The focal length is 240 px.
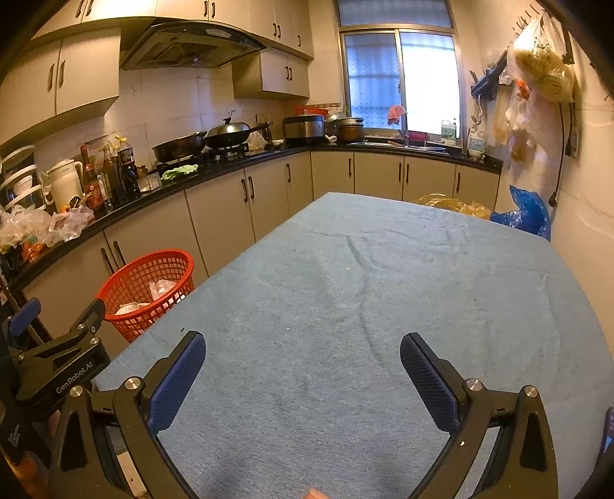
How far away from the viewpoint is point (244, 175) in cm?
115.7

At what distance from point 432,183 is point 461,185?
8.30 inches

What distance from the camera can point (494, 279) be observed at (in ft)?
0.939

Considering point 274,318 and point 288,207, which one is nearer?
point 274,318

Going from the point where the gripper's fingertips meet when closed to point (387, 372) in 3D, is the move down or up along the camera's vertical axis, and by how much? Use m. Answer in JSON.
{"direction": "down", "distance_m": 0.064}

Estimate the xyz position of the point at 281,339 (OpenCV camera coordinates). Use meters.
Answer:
(-0.022, 0.078, 0.236)

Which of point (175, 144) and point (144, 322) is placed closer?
point (144, 322)

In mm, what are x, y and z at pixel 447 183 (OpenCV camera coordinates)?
(977, -545, 1299)

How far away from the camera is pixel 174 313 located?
0.271 m

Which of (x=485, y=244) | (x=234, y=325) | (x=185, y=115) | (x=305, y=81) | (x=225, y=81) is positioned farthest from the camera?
(x=305, y=81)

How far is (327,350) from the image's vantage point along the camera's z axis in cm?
22.2

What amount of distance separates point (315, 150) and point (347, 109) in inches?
29.39

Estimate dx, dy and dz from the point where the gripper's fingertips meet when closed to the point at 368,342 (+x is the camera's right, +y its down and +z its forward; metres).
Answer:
(0.067, 0.043, 0.097)

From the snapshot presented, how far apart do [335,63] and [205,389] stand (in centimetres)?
250.5

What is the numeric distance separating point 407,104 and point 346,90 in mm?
601

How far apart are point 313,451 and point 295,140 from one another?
6.252ft

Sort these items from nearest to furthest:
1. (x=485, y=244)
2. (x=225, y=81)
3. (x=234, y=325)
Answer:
(x=234, y=325), (x=485, y=244), (x=225, y=81)

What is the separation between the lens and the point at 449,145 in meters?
1.556

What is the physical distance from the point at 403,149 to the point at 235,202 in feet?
3.817

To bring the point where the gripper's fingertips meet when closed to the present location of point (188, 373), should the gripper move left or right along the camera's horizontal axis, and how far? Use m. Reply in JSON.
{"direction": "left", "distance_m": 0.049}

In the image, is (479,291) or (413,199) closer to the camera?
(479,291)

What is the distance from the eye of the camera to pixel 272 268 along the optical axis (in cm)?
35.2

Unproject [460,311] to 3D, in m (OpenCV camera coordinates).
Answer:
(0.198, 0.058, 0.244)

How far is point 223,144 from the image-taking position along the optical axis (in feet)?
4.175

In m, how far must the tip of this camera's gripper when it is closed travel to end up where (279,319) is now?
0.138

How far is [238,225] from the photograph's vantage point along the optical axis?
1.215 m

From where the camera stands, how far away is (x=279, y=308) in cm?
27.8
